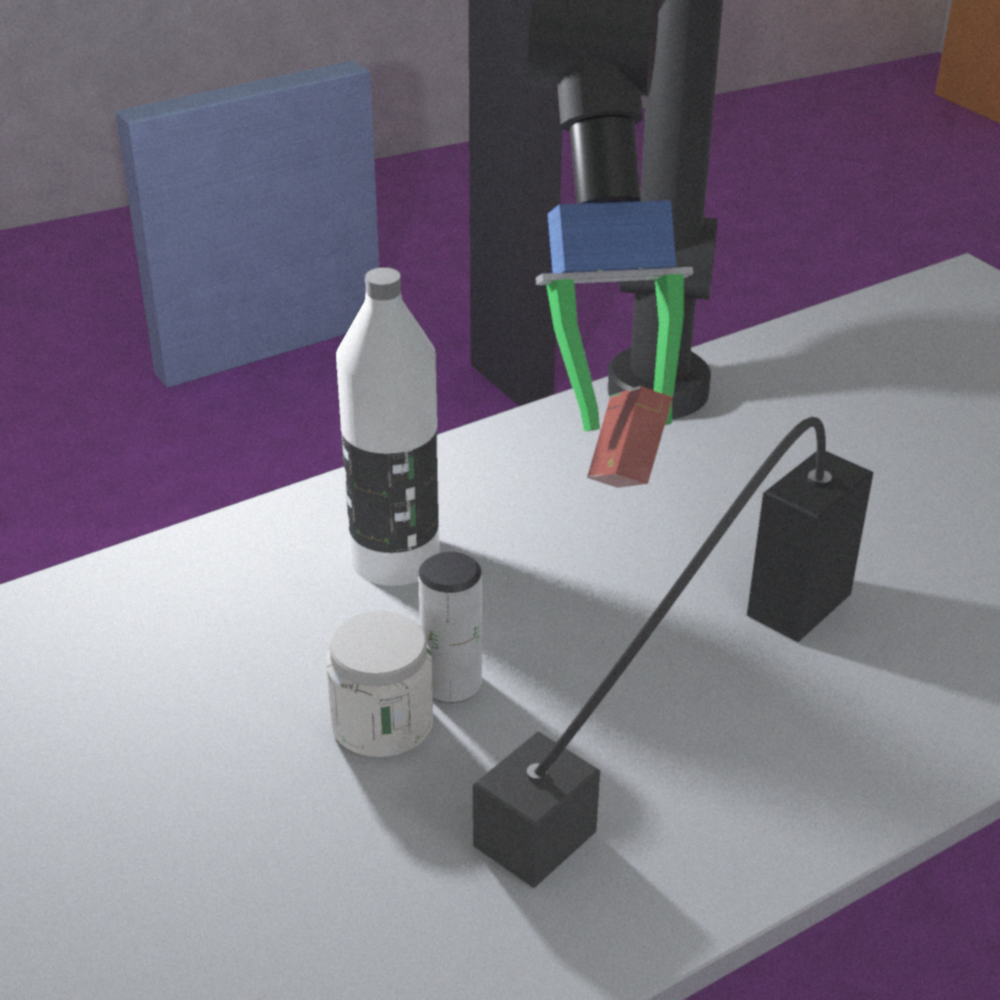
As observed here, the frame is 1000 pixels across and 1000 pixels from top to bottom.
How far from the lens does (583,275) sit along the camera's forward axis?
4.032ft

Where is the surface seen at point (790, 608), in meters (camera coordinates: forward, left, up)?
(1.398, -0.265, -0.099)

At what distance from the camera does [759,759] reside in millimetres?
1295

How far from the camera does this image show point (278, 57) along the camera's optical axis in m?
3.644

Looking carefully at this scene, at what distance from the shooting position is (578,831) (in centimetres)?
120.1

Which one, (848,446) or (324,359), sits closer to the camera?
(848,446)

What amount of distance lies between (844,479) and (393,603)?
1.421ft

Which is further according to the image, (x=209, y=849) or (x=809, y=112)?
(x=809, y=112)

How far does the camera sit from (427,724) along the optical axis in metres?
1.300

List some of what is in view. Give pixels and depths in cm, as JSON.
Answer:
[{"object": "can", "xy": [452, 623], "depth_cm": 128.7}, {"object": "jar", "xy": [380, 684], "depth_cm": 124.2}]

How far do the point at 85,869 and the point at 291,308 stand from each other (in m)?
2.009

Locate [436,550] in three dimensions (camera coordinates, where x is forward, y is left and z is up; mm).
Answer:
(1488, 62, -49)

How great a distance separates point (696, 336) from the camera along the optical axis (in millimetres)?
3201

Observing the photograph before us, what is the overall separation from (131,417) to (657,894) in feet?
6.565

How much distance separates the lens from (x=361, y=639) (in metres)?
1.269

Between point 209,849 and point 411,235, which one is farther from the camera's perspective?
point 411,235

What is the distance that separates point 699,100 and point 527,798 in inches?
28.11

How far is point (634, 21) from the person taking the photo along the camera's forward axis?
120.0 centimetres
